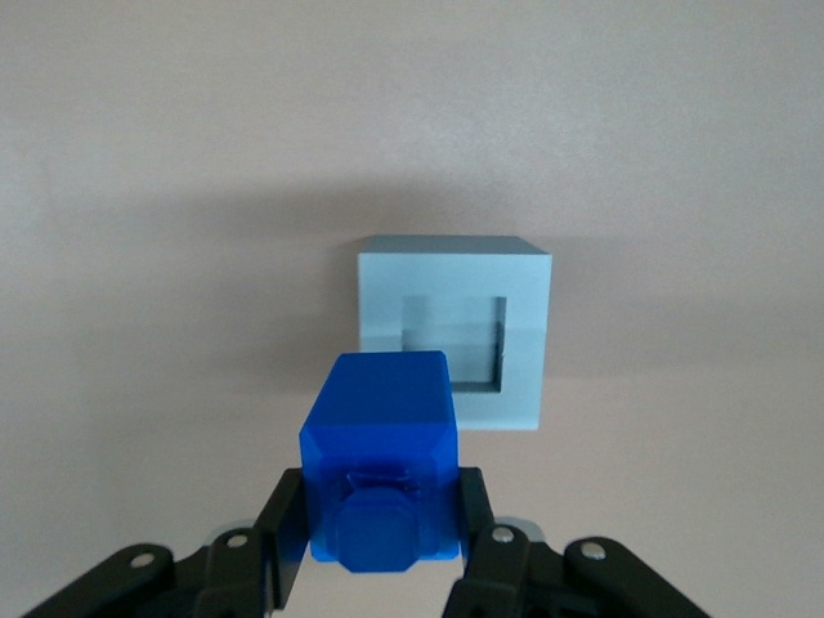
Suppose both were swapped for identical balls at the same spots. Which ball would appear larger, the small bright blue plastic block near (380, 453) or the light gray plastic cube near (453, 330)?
The small bright blue plastic block.
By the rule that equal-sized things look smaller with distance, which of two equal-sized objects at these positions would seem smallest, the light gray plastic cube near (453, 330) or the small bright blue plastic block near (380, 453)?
The light gray plastic cube.
